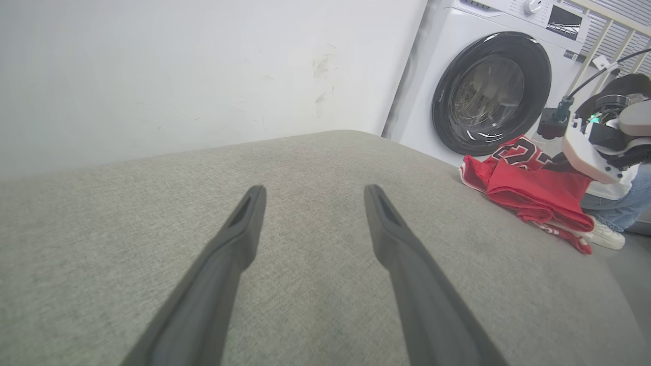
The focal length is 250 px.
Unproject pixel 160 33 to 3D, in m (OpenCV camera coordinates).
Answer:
(-0.261, -0.223, 0.384)

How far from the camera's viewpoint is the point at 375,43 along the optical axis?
83.3 centimetres

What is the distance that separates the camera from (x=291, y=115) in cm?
67.8

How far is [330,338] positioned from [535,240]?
29.6 cm

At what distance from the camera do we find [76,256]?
0.138m

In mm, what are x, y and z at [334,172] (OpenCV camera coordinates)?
(13, -3, 327)

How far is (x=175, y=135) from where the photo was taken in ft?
1.529

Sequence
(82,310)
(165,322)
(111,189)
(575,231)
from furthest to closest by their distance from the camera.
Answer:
(575,231)
(111,189)
(82,310)
(165,322)

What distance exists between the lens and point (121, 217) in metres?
0.175

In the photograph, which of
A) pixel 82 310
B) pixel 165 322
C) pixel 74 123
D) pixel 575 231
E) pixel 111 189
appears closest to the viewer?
pixel 165 322

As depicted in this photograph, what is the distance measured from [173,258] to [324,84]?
662 mm

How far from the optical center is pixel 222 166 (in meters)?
0.278

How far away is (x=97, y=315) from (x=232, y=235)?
0.101 metres

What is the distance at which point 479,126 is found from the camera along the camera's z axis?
3.540 ft

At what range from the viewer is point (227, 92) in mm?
512

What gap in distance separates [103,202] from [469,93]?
1.199 metres

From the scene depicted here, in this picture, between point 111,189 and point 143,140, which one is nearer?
point 111,189

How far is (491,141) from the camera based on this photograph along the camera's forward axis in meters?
1.030

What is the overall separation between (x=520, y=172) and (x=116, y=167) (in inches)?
19.89

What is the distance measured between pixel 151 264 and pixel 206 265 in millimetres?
110

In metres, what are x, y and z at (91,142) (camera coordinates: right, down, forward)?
(-0.360, -0.049, 0.369)

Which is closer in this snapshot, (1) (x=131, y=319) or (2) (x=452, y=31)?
(1) (x=131, y=319)
